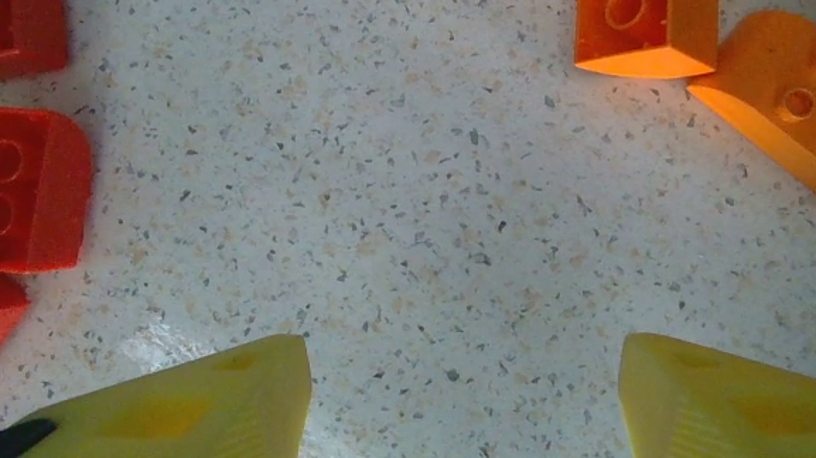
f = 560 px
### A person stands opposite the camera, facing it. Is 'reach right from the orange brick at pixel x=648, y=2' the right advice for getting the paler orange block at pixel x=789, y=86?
No.

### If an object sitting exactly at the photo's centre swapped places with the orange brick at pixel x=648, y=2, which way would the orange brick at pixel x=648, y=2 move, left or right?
Left.

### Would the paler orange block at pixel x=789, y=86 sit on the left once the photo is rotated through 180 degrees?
Yes.

